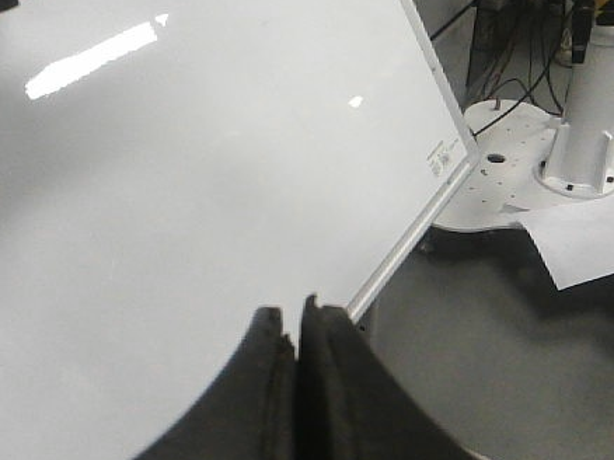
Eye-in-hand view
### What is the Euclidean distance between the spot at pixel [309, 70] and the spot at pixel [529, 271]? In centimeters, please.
It's about 142.8 cm.

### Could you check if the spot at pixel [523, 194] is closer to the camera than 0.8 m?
no

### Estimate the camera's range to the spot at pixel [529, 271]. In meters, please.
Depth: 1.879 m.

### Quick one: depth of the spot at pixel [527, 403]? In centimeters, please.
152.5 cm or so.

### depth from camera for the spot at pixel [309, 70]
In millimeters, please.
608 mm, roughly.

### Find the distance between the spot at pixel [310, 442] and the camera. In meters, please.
Looks like 0.099 m.

